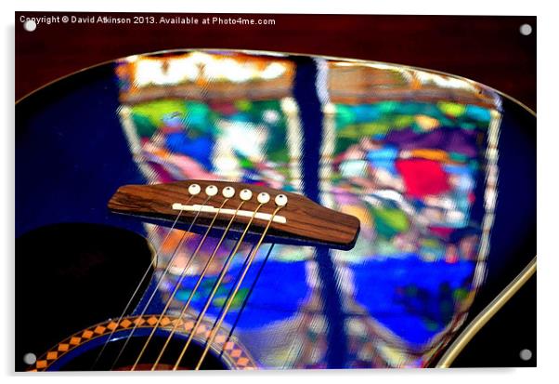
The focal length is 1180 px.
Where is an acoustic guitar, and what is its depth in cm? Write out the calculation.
Pixel: (267, 214)
Opposite edges: (19, 225), (535, 199)
Size in pixels = √((535 − 19)² + (225 − 199)²) = 517 px
Physical size ≈ 31.3 cm
Distance = focal length × physical size / size in pixels = 1180 × 31.3 / 517 = 71.4 cm
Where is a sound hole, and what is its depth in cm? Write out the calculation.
Pixel: (147, 356)
Opposite edges: (59, 367), (215, 354)
Size in pixels = √((215 − 59)² + (367 − 354)²) = 157 px
Physical size ≈ 9.3 cm
Distance = focal length × physical size / size in pixels = 1180 × 9.3 / 157 = 69.9 cm
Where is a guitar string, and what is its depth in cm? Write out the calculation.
Pixel: (161, 280)
Opposite edges: (110, 369), (209, 196)
Size in pixels = √((209 − 110)² + (369 − 196)²) = 199 px
Physical size ≈ 11.9 cm
Distance = focal length × physical size / size in pixels = 1180 × 11.9 / 199 = 70.6 cm
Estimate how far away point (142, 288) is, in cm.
70.7
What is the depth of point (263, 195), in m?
0.714
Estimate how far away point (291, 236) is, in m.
0.713
